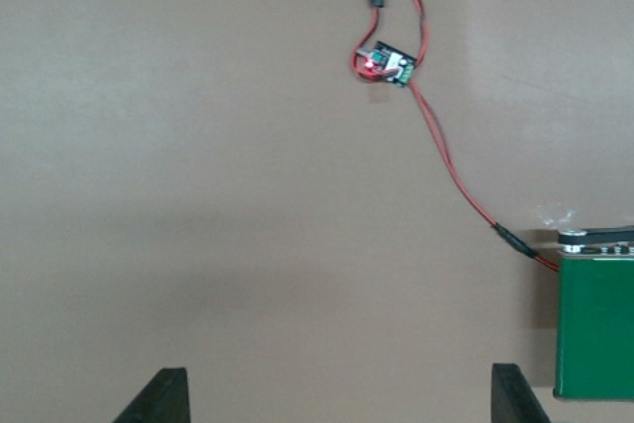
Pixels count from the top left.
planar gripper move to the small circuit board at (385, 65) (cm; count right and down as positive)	[+2.0, -15.6]
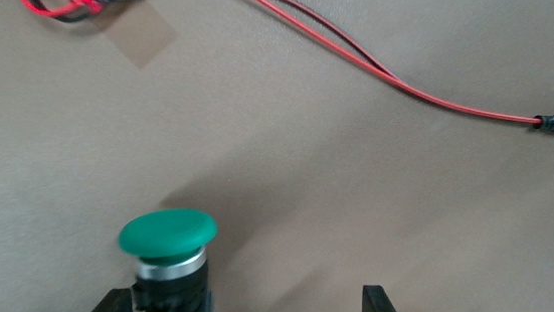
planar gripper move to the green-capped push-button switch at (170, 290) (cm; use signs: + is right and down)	[-3.1, -0.7]
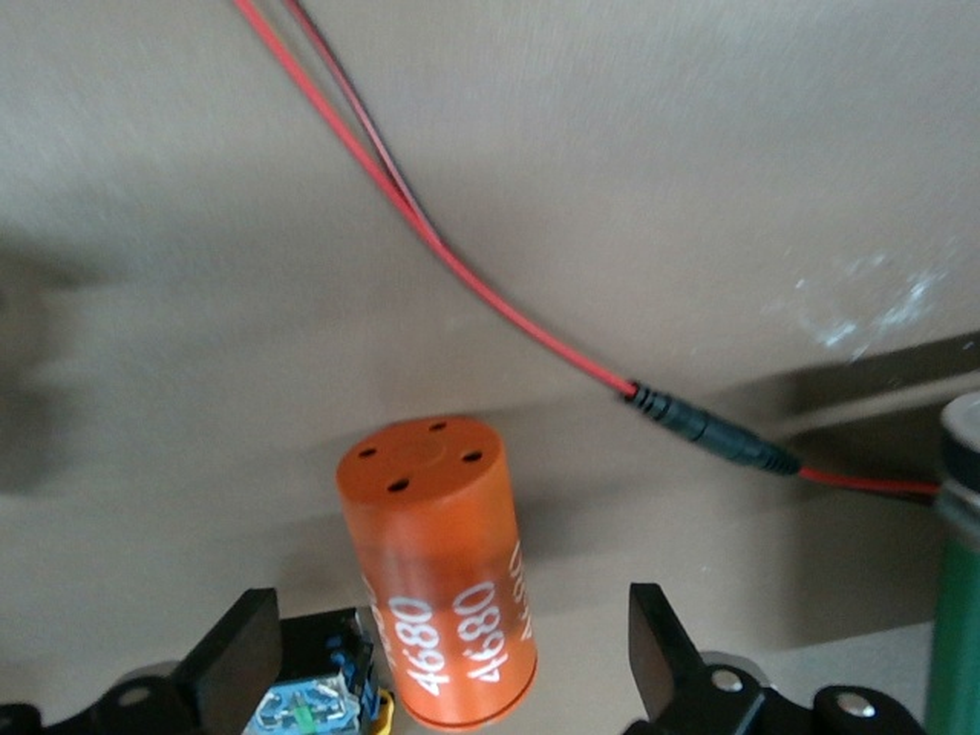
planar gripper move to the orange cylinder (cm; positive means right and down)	[-0.2, -1.3]
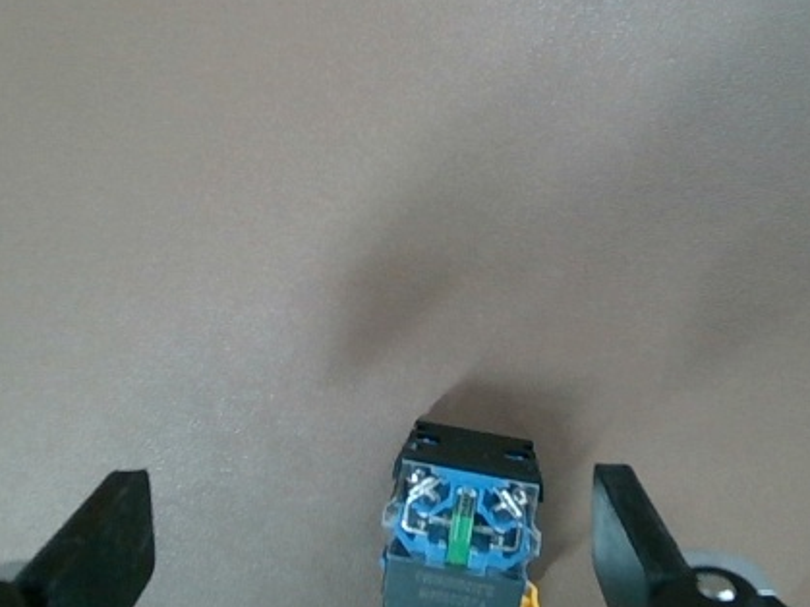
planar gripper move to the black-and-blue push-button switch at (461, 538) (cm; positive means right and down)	[+1.9, +1.5]
